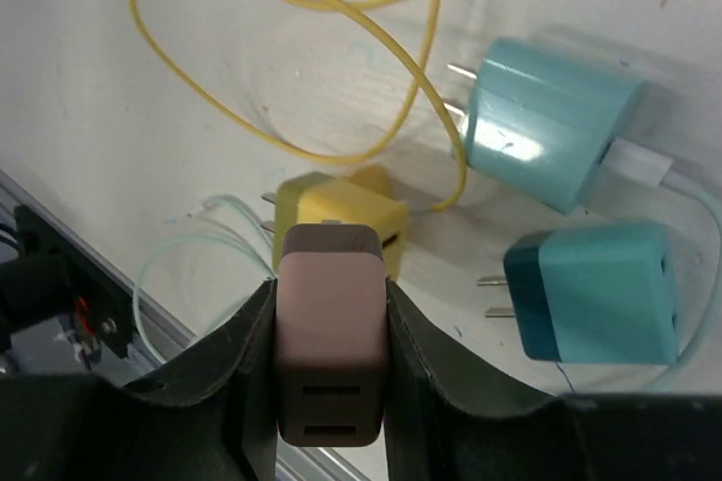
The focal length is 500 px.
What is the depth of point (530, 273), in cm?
16.0
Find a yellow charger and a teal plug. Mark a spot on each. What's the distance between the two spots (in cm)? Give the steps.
Yellow charger: at (359, 198), depth ≈ 17.9 cm
Teal plug: at (592, 290), depth ≈ 15.0 cm
Gap across the image ≈ 7.6 cm
Depth gap = 17.9 − 15.0 = 2.9 cm
Total distance = √(gap across the image² + depth gap²) = √(7.6² + 2.9²) = 8.1 cm
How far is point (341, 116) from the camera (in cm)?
22.1
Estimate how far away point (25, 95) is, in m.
0.431
